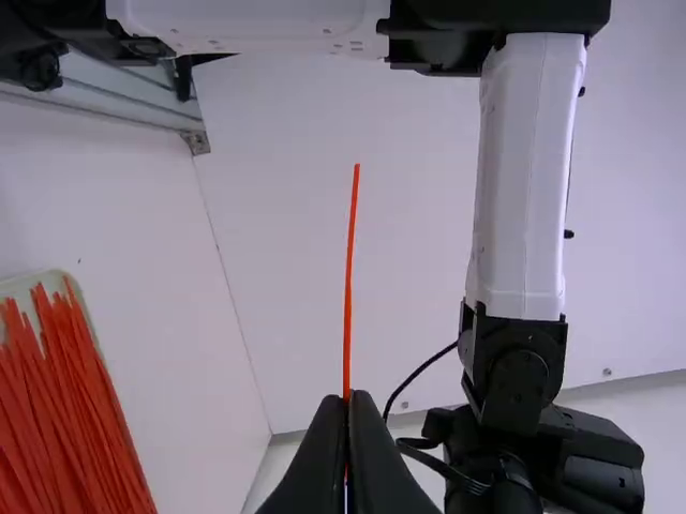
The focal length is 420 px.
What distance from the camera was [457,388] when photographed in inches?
34.52

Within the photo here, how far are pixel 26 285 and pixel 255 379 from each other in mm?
571

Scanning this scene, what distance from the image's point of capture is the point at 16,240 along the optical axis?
38.7 cm

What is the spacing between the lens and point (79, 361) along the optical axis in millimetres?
428

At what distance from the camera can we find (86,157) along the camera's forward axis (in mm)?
503

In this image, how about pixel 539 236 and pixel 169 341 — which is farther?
pixel 169 341

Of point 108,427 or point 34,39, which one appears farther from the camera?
point 108,427

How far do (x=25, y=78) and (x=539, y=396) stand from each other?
49.4 centimetres

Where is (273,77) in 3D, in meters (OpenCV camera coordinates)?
(-0.129, -0.337, 0.765)

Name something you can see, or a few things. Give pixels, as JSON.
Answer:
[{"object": "thin strap", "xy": [348, 278]}]

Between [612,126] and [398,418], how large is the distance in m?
0.703

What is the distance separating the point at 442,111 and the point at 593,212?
34.4 cm

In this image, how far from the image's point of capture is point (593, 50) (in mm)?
732

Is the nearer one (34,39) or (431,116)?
(34,39)

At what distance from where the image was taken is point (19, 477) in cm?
33.5

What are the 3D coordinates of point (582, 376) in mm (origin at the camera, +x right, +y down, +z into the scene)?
(489, 235, 856)

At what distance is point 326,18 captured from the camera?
10.67 inches

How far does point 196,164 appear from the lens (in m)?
0.804
